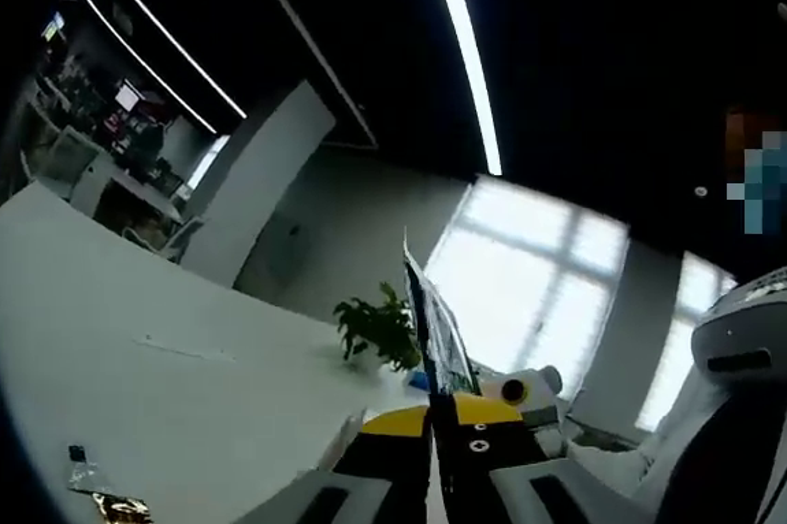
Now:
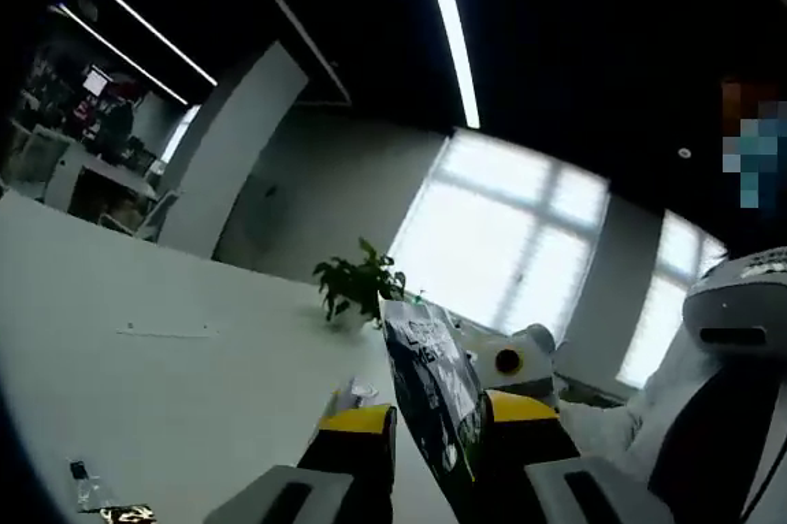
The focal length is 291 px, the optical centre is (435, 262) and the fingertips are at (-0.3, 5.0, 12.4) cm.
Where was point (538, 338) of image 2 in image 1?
[546, 375]
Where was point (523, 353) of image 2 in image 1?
[528, 384]
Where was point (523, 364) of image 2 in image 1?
[527, 394]
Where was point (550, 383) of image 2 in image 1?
[554, 415]
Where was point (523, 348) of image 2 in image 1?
[529, 379]
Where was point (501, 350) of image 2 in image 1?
[507, 381]
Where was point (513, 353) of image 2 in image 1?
[518, 383]
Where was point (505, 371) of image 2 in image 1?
[510, 400]
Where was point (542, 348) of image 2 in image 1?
[549, 384]
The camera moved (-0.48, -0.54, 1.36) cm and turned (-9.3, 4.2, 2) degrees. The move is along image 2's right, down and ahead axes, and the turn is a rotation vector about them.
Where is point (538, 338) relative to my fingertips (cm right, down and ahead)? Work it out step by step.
In image 1: (546, 375)
Lens distortion: too large to triangulate
Depth by eye: about 25.9 cm
Right of the camera: about 9.8 cm
Down from the camera: about 7.3 cm
Offset = (right, down, depth) - fingertips = (9.8, 7.3, 25.9) - (-0.3, 5.0, 12.4) = (10.1, 2.3, 13.5) cm
Between the fingers? no
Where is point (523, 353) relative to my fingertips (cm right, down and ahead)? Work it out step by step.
In image 1: (528, 384)
Lens distortion: too large to triangulate
Depth by eye: about 24.9 cm
Right of the camera: about 8.1 cm
Down from the camera: about 8.4 cm
Offset = (right, down, depth) - fingertips = (8.1, 8.4, 24.9) - (-0.3, 5.0, 12.4) = (8.4, 3.4, 12.5) cm
Between the fingers? no
